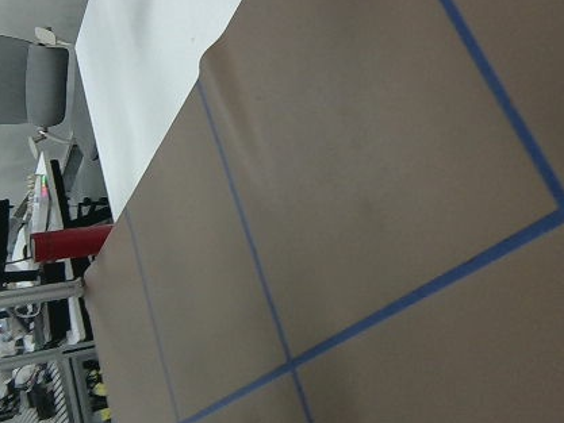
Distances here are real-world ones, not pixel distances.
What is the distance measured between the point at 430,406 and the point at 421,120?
0.237m

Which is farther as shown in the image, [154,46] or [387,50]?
[154,46]

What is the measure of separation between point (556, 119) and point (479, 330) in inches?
6.68

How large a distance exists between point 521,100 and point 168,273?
703mm

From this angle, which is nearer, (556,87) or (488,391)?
(556,87)

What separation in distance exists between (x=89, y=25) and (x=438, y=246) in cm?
136.3

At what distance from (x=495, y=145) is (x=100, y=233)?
1.085 meters

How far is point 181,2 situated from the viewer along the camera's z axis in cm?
111.0

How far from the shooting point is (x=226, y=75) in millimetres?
775

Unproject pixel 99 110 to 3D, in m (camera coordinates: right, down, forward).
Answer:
(-0.467, -0.260, 1.581)

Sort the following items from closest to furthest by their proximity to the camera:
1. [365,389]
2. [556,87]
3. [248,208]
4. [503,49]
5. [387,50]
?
[556,87] < [503,49] < [387,50] < [365,389] < [248,208]

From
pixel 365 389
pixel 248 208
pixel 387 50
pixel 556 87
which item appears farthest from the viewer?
pixel 248 208

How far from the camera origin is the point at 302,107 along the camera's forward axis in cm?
64.4

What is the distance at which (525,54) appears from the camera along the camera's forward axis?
0.416 meters

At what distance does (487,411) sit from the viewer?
48.3 cm

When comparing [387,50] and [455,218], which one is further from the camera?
[387,50]

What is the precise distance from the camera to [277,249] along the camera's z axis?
0.717 m

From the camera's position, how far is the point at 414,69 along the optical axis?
1.653 feet

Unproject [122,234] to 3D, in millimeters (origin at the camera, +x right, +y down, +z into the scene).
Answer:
(-305, 43, 1196)

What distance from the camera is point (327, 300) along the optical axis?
0.642m

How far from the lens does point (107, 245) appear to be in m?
1.281

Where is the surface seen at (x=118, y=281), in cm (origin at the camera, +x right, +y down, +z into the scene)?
(-32.2, 13.8, 124.0)

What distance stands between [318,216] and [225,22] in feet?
1.576
